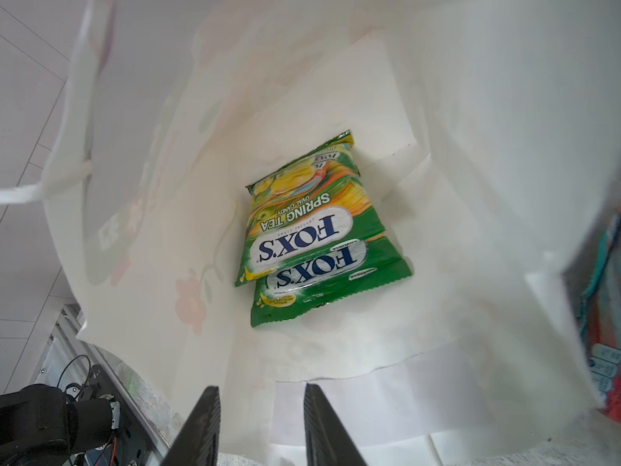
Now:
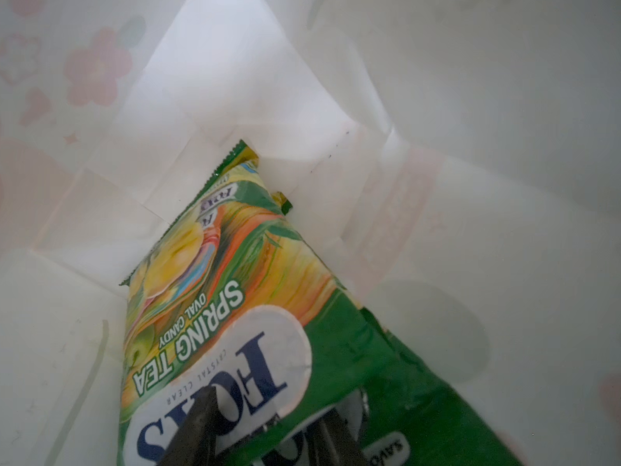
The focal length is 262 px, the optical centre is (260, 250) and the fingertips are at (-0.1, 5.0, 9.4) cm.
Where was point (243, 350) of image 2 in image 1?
[323, 219]
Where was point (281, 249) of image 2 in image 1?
[354, 187]
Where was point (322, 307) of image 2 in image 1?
[363, 211]
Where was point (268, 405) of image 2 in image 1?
[328, 238]
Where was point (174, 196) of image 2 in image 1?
[296, 146]
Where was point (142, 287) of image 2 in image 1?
[269, 188]
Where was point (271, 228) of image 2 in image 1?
[352, 178]
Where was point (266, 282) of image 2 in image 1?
[342, 197]
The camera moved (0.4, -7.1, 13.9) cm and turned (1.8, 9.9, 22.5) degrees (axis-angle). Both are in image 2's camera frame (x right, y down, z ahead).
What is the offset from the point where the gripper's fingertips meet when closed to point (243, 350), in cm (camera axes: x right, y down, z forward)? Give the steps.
Same point in image 1: (323, 219)
Lens distortion: small, but non-square pixels can throw off triangulation
Depth by eye ≈ 9.5 cm
Right of the camera ≈ -0.6 cm
Down from the camera ≈ 3.4 cm
Offset = (right, down, depth) - fingertips = (-0.6, 3.4, 9.5) - (-0.1, 5.0, 9.4) = (-0.5, -1.6, 0.1) cm
Is that point where the fingertips would close? maybe
